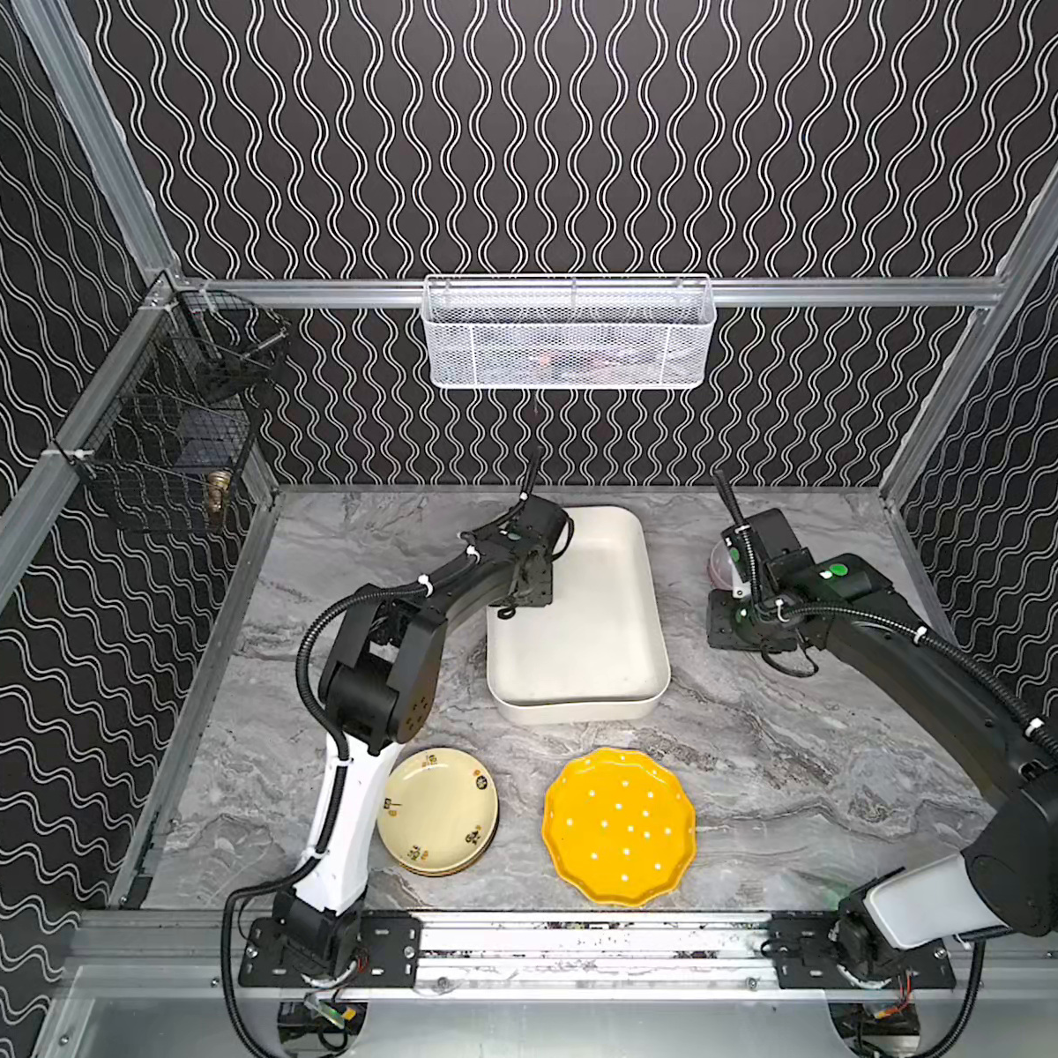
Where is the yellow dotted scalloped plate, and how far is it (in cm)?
(625, 804), 85.9 cm
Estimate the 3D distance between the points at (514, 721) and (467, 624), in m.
0.190
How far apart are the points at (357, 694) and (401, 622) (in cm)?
7.7
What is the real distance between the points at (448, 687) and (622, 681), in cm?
26.0
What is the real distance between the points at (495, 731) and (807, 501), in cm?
71.4
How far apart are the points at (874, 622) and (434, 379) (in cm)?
66.6
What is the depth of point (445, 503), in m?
1.214
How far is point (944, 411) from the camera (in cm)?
109.1
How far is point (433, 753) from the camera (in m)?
0.871
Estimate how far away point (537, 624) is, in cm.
104.8
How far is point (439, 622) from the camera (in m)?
0.590
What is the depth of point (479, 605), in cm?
71.1
